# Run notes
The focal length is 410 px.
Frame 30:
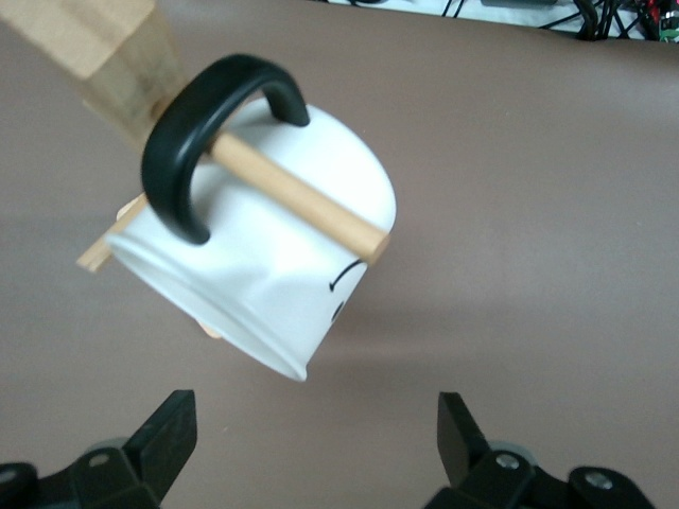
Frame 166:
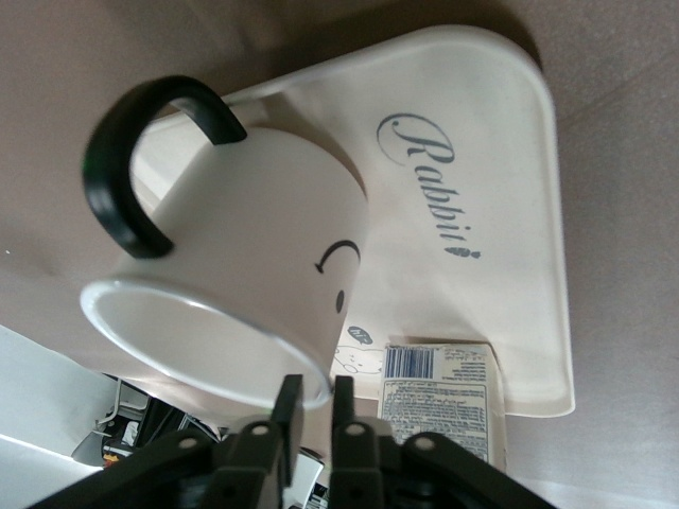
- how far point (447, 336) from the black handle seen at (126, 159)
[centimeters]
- About 22.7 centimeters.
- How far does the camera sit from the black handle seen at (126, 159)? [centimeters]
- Somewhere near 10.5 centimeters.
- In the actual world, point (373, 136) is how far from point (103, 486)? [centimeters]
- It's about 13.8 centimeters.
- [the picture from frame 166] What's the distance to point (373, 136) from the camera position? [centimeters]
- 16.0 centimeters, roughly.
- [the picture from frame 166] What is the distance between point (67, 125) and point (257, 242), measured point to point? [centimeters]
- 14.6 centimeters
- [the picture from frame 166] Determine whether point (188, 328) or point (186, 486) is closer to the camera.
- Point (186, 486) sits closer.
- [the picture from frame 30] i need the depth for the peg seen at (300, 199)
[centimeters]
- 11.0 centimeters from the camera.
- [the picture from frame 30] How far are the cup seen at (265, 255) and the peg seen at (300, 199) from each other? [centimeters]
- Straight line: 3.9 centimeters.
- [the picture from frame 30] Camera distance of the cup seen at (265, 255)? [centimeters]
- It's about 14.3 centimeters away.
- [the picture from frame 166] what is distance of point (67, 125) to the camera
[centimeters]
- It's roughly 20.6 centimeters from the lens.
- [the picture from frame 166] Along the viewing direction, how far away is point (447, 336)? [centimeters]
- It's roughly 27.7 centimeters from the lens.
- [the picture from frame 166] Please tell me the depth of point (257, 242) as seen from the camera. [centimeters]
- It's 13.5 centimeters away.
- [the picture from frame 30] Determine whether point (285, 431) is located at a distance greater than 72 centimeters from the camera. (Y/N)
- N
